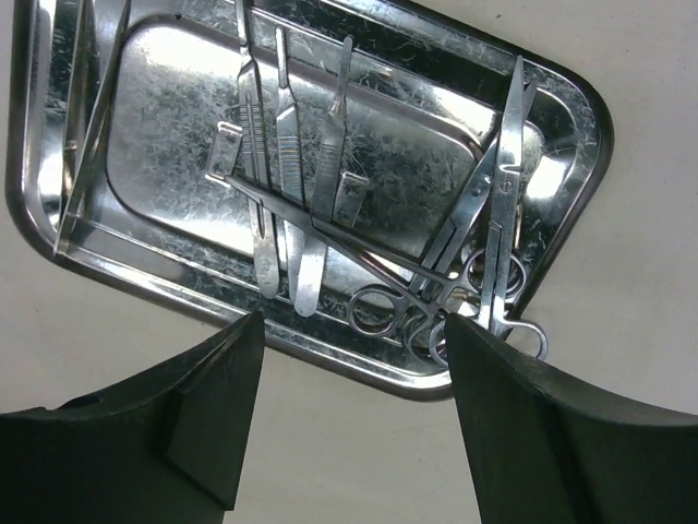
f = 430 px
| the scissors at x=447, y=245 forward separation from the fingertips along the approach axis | 5 centimetres |
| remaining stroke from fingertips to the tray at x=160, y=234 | 6 centimetres |
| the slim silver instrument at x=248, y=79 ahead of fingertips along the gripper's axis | 9 centimetres |
